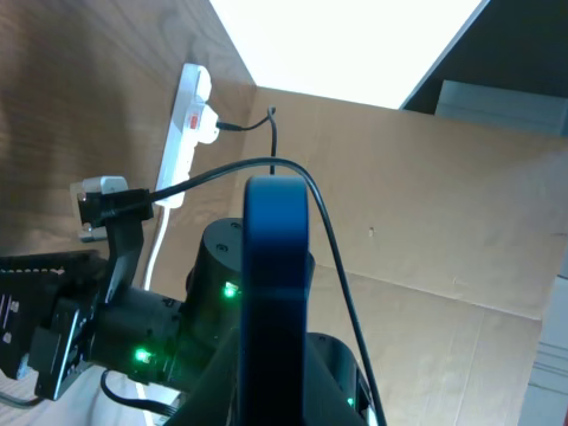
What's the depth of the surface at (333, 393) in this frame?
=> 6.5 cm
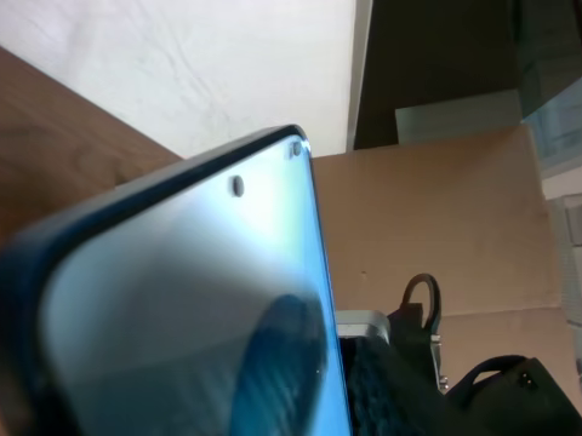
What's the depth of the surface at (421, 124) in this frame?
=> 93.2 cm
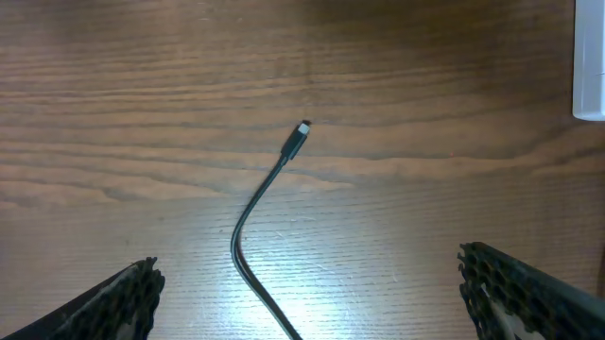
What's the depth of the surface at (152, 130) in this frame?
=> 25.0 cm
